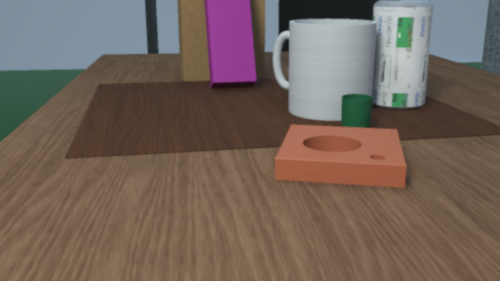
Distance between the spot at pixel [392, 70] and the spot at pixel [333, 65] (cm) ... 8.9
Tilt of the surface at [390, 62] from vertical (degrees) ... 0
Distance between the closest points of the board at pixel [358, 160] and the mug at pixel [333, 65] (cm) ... 8.9
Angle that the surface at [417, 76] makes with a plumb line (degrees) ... 0
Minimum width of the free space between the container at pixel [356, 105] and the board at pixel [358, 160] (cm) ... 5.1
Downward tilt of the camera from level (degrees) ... 16
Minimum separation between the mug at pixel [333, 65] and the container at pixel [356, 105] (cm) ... 1.3
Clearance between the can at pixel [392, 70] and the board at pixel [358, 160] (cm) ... 14.9
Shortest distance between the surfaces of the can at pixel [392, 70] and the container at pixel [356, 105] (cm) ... 7.5
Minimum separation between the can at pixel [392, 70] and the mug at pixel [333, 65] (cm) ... 0.9
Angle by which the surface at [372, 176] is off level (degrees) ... 90
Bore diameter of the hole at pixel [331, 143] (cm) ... 4.8
